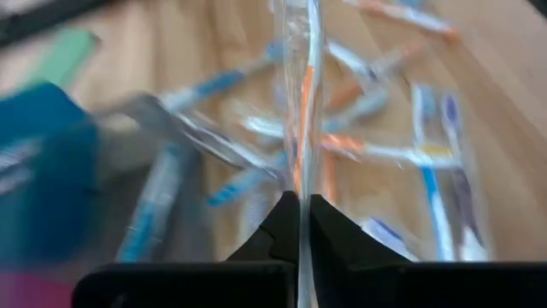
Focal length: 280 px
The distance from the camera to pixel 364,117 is 0.245 metres.
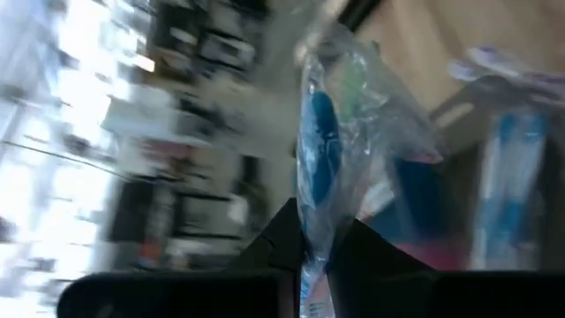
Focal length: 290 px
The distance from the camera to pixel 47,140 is 3.372 metres.
